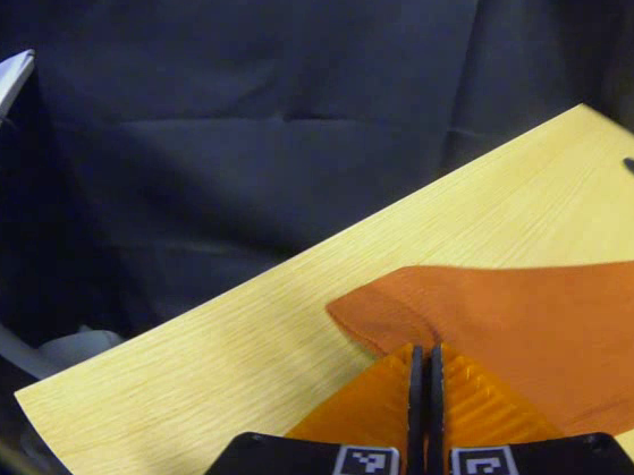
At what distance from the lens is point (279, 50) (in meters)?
0.472

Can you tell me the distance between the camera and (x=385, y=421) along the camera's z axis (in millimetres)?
92

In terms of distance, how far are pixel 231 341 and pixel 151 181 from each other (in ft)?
1.756

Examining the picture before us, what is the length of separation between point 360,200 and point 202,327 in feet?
1.744

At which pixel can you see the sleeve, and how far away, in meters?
[550, 325], 0.181 meters

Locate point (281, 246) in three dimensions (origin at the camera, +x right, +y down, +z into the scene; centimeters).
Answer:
(-7.4, 2.2, 75.7)

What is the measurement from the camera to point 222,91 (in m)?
0.513

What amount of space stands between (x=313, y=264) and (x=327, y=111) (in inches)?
16.14

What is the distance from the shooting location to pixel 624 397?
0.137m

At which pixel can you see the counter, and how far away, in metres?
[212, 364], 0.177 metres

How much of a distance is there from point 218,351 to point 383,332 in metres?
0.090

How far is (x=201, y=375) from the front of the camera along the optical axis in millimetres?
172

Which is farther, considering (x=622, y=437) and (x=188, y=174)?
(x=188, y=174)

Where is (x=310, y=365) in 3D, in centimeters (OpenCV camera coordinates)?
(-0.7, 7.4, 17.7)

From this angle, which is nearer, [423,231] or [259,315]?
[259,315]

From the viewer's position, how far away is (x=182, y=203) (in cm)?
66.1

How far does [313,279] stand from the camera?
0.214m

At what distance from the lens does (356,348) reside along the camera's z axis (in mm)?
182
